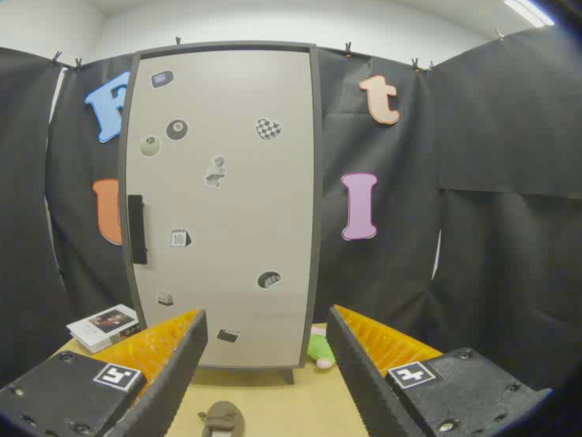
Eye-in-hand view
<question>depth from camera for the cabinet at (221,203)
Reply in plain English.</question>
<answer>Approximately 44.9 cm.</answer>
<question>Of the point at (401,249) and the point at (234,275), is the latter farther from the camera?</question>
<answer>no</answer>
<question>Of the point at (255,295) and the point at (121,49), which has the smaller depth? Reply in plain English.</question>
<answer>The point at (255,295) is closer.</answer>
